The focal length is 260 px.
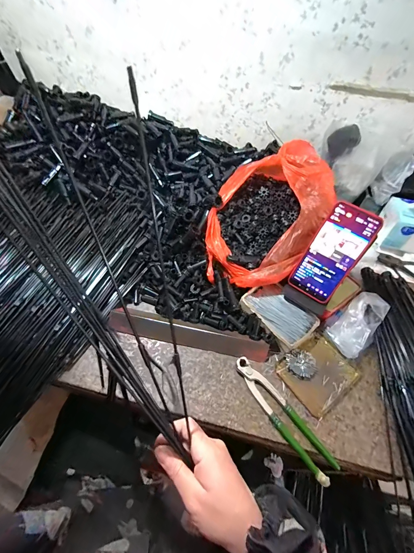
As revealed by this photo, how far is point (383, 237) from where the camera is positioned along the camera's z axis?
582mm

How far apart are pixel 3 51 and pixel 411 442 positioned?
1.168 meters

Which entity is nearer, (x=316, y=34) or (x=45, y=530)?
(x=45, y=530)

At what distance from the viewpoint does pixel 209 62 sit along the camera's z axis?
580 millimetres

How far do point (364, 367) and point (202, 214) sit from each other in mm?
426

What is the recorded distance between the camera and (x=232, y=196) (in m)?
0.535

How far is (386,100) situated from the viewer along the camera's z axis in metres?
0.564

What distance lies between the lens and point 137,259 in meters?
0.526

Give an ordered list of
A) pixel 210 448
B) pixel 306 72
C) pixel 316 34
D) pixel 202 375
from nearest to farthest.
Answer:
pixel 210 448 < pixel 202 375 < pixel 316 34 < pixel 306 72

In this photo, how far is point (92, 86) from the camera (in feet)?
2.234

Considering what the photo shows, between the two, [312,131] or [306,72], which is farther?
[312,131]

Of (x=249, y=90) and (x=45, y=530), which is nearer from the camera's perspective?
(x=45, y=530)

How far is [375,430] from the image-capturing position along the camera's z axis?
0.410 metres

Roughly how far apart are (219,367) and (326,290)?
0.229 m

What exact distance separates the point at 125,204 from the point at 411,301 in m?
0.657

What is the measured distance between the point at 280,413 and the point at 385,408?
0.180 m

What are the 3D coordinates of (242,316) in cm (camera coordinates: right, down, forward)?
(6.5, 7.3, 48.3)

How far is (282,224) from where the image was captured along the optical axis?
1.682 feet

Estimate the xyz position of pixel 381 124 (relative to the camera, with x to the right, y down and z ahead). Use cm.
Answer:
(39.8, -34.6, 59.4)

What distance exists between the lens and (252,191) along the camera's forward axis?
0.552 meters

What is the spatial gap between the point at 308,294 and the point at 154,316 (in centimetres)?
28.4

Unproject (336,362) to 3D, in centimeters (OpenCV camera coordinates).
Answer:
(23.3, 15.3, 46.8)

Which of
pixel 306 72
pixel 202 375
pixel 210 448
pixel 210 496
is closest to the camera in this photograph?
pixel 210 496
